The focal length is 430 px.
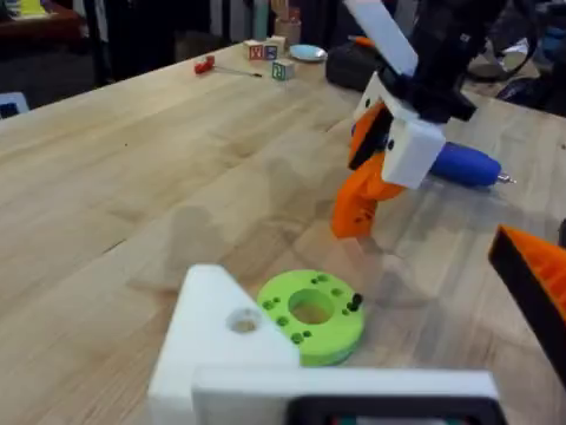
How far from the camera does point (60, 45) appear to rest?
3561 mm

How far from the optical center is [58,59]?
328.3cm

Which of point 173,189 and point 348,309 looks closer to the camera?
point 348,309

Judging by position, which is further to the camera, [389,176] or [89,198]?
[89,198]

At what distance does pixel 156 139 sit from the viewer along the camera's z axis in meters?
0.592

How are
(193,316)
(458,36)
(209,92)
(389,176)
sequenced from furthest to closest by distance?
1. (209,92)
2. (389,176)
3. (458,36)
4. (193,316)

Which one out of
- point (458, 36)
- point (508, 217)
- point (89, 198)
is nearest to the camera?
point (458, 36)

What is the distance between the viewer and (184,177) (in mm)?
522

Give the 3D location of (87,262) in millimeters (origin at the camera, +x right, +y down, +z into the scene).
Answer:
(-177, 46, 396)

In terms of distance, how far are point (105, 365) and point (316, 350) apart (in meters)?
0.154

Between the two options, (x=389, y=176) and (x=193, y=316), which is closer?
(x=193, y=316)

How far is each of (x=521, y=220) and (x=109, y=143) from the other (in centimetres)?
53.3

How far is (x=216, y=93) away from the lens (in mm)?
741

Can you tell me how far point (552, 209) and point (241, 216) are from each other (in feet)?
1.308

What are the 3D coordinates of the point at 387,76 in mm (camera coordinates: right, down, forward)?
(91, -118, 371)

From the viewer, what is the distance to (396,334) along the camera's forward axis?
359mm

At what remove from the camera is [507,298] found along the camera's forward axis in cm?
40.6

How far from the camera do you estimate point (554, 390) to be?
0.329 m

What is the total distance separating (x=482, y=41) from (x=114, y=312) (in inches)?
14.34

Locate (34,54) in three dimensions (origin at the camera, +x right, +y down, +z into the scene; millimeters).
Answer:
(-1881, -1193, 3329)

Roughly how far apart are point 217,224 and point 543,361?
32.5 cm

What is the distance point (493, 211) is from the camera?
52.4cm

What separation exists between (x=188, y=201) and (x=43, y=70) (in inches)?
125.97
